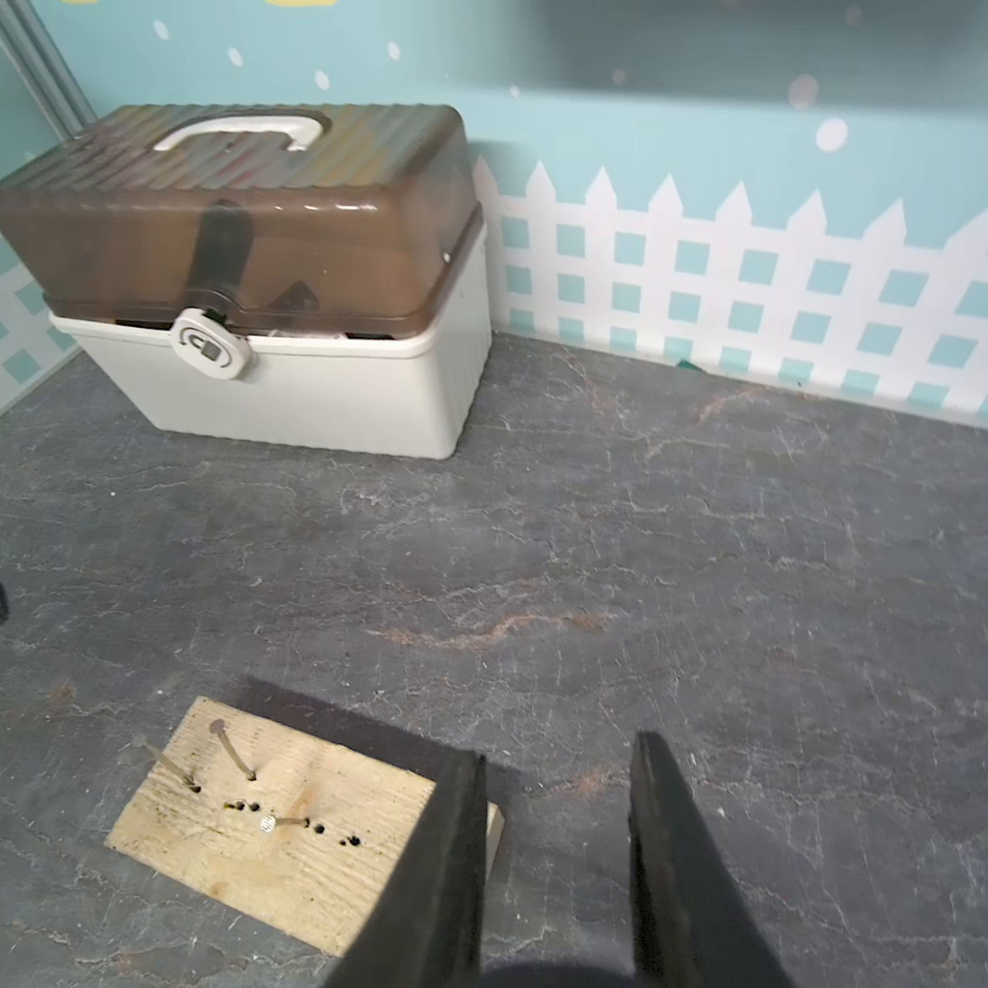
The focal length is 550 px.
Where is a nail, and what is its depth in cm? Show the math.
Position in the image: (219, 725)
Opposite edges: (214, 720), (249, 781)
Apparent size = sqrt((249 - 214)^2 + (781 - 720)^2) = 70 px
Real size: about 4.1 cm
Depth = focal length * real size / apparent size = 550 * 4.1 / 70 = 32.2 cm
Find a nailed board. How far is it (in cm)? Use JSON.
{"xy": [306, 879], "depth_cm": 28.6}
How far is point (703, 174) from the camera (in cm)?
47.5
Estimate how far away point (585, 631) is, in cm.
40.2
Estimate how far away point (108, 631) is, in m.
0.422
